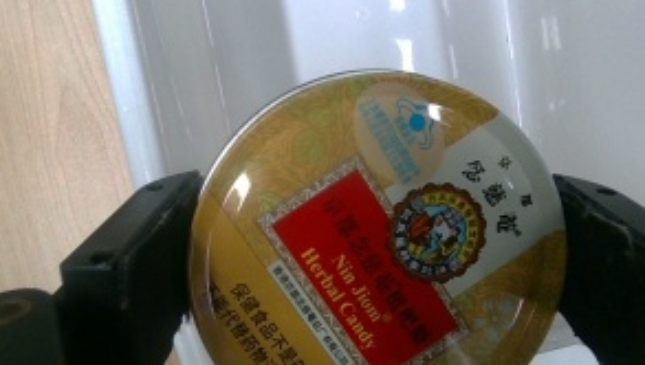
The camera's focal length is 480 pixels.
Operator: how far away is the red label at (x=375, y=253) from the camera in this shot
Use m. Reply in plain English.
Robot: Approximately 0.082 metres.
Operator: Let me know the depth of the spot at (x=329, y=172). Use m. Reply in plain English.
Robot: Estimated at 0.080 metres.
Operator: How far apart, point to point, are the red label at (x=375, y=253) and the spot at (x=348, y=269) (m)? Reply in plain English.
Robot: Approximately 0.005 metres.
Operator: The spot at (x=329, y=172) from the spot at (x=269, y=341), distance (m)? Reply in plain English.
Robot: Close to 0.031 metres.
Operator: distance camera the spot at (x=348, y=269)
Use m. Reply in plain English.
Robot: 0.082 metres.
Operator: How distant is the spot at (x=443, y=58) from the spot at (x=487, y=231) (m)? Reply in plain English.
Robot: I'd say 0.180 metres.
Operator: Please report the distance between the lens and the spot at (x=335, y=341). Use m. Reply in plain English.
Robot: Estimated at 0.083 metres.
